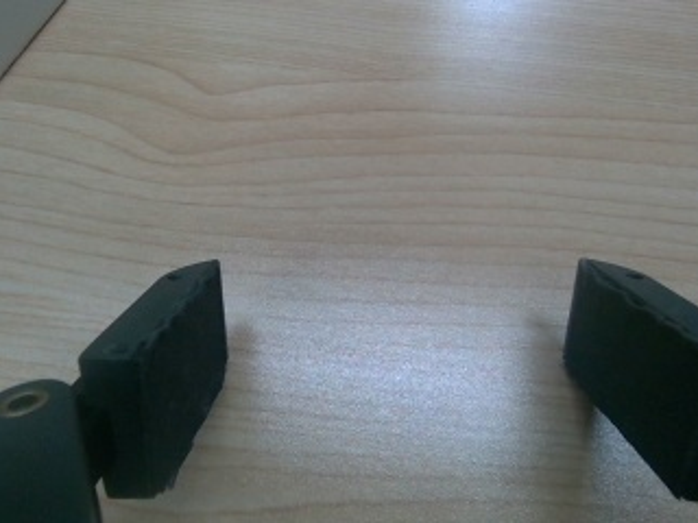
- real distance the spot at pixel <358, 238> to the spot at pixel <638, 73>: 0.108 metres
- real distance the spot at pixel <97, 29> to the spot at pixel <164, 210>: 0.086 metres
- real distance the spot at pixel <14, 155> to the spot at pixel <75, 240>: 0.039 metres
- camera depth of the spot at pixel <97, 29>: 0.164 metres
